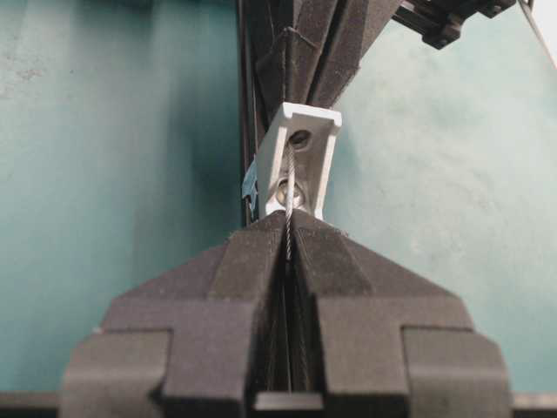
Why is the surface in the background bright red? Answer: It's not red, it's a pale teal
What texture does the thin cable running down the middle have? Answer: Twisted, like a rope
Which one is deeper in the image, the spot at pixel column 181, row 20 or the point at column 305, row 122? Answer: spot at pixel column 181, row 20
camera to the spot at pixel column 426, row 216 distance pls
Report lengths in cm. No need to be exact. Digits only. Answer: 25
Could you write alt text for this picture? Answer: A thin twisted cable runs past a silver metal bracket and between two dark gripper fingers, above a teal surface.
Depth check: which is nearer the camera, the spot at pixel column 466, row 241 or the spot at pixel column 97, row 143? Answer: spot at pixel column 97, row 143
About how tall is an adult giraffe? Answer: An adult giraffe usually stands around 4.3 to 5.5 metres tall.
How far is the spot at pixel column 397, row 165 from me, looking through this camera? Report lengths in cm. No need to be exact. Digits only. Answer: 26
